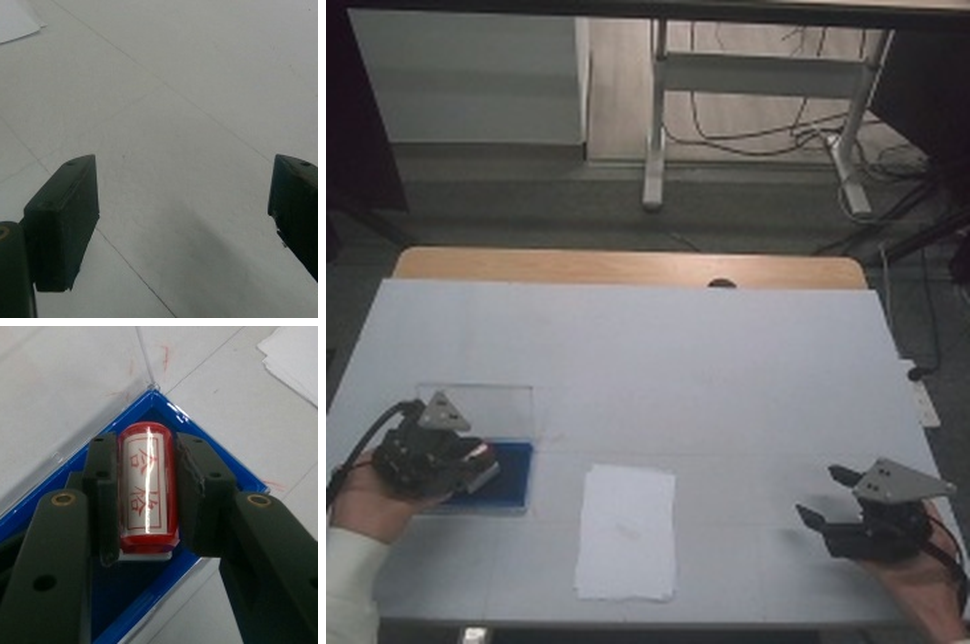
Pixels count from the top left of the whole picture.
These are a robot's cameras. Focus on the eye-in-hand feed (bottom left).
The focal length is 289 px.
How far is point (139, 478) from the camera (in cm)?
10.3
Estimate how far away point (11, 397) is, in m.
0.183
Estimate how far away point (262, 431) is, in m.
0.171
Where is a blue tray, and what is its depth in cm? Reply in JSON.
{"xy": [244, 477], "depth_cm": 14.7}
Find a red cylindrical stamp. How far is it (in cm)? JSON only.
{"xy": [147, 488], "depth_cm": 10.2}
